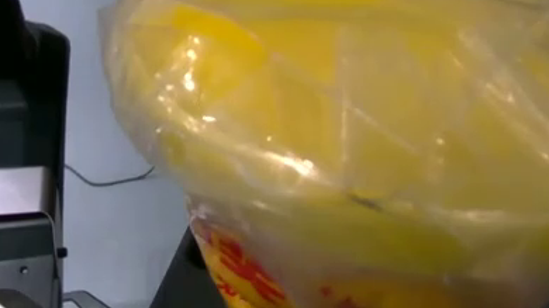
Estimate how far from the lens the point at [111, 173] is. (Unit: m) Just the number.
1.26
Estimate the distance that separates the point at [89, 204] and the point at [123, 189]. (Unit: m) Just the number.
0.09
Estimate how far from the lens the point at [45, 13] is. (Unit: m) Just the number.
1.59
